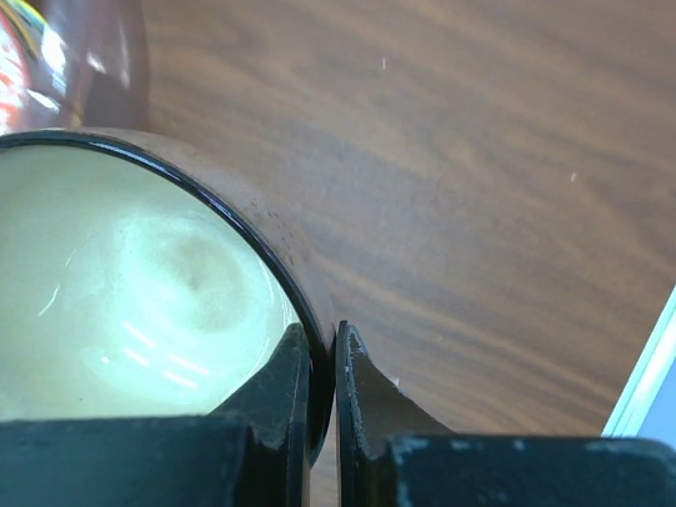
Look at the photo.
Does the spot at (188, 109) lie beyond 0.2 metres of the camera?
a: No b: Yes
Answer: b
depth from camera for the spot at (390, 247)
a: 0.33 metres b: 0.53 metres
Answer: a
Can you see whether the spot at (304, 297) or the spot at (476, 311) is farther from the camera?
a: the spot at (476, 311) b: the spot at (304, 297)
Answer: a
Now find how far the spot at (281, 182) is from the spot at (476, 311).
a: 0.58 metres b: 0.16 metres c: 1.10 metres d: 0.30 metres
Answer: b
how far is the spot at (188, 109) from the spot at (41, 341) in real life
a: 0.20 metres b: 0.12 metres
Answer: a
